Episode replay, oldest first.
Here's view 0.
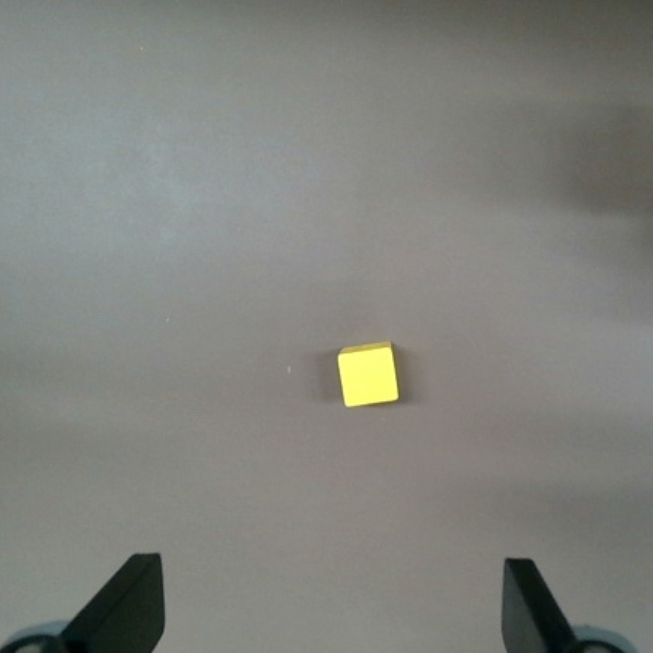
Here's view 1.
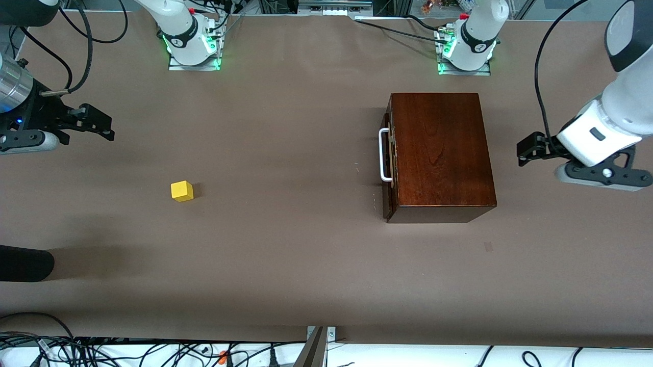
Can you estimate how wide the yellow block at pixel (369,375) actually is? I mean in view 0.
5.3 centimeters

